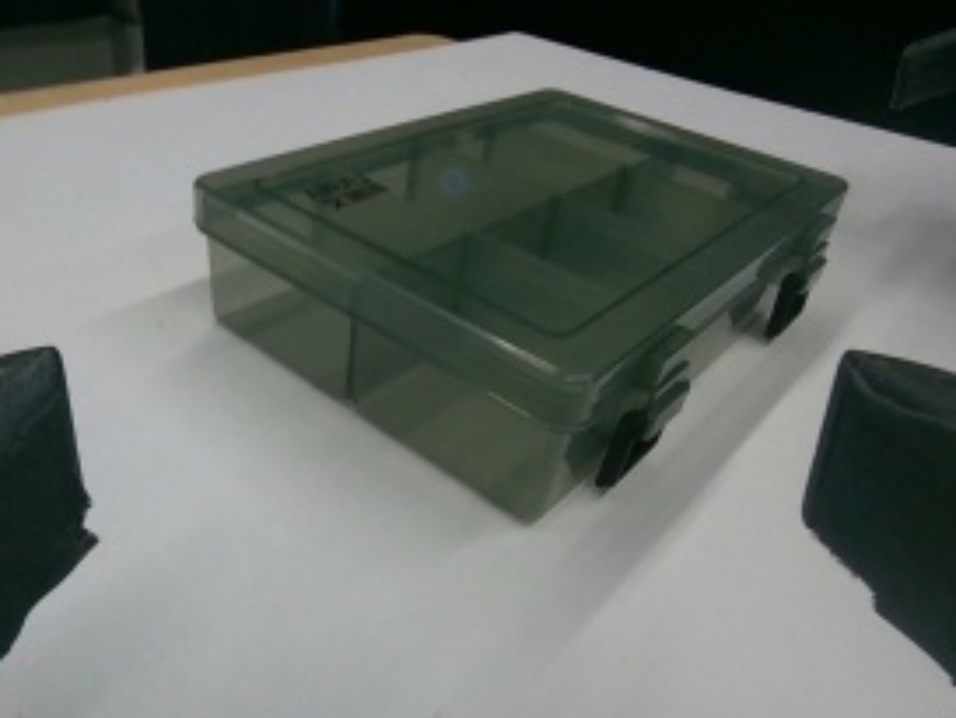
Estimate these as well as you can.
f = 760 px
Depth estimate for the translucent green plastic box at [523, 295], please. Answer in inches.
Estimated at 7.4 inches.
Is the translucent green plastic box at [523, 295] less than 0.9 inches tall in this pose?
No.
